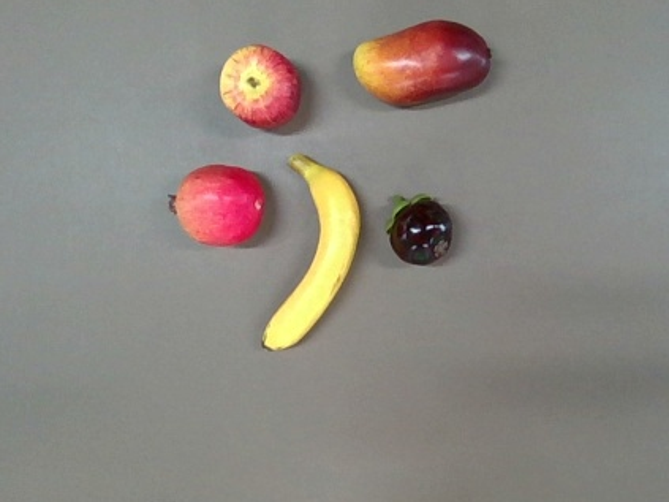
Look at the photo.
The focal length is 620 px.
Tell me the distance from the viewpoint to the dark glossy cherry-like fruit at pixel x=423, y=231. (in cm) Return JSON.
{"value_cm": 55.5}

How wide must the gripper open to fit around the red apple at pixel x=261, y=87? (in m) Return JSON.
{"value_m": 0.070}

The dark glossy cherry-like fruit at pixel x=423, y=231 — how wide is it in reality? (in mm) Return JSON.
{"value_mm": 60}

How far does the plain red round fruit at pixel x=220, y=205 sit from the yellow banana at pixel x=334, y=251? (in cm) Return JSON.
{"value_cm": 11.0}

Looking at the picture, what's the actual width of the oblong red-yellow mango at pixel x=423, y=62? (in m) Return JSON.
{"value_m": 0.064}

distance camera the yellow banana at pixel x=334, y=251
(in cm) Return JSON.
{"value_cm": 57.5}

